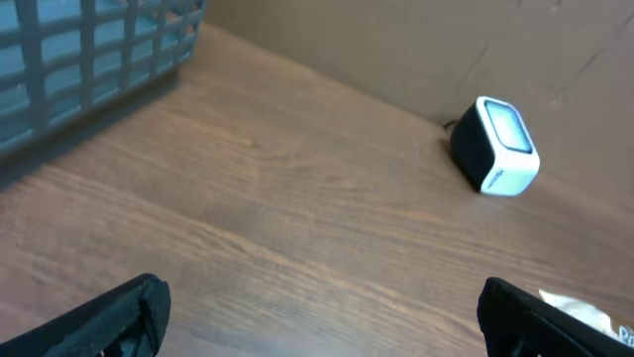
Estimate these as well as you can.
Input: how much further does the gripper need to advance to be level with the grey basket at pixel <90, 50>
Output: 0.147m
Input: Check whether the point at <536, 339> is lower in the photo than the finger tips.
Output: yep
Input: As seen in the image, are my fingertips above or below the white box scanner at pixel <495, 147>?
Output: below
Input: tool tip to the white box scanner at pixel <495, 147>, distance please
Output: 0.404m
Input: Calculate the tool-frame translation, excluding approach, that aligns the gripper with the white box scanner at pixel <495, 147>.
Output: right 0.232m, down 0.074m
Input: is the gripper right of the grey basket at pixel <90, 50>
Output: yep
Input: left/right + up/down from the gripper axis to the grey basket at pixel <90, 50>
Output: left 0.144m, up 0.057m
